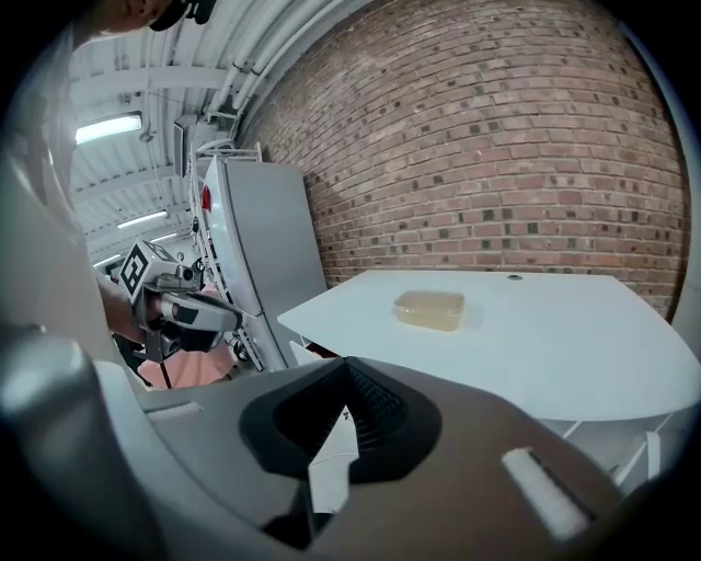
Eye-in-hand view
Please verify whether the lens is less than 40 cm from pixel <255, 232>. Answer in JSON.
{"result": false}

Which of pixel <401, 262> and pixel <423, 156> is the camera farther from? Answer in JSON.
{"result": "pixel <401, 262>"}

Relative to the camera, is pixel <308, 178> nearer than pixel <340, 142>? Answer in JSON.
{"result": false}

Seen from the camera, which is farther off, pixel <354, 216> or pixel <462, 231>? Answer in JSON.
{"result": "pixel <354, 216>"}

